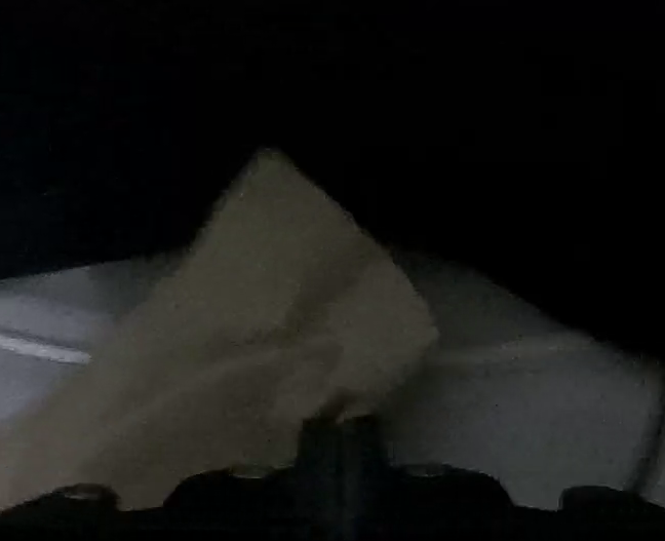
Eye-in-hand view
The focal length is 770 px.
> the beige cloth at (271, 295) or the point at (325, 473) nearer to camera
point at (325, 473)
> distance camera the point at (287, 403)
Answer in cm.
15.7
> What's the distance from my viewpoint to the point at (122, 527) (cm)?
8.7
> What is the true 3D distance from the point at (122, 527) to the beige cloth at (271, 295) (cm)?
8.1
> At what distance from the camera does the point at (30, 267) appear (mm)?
204
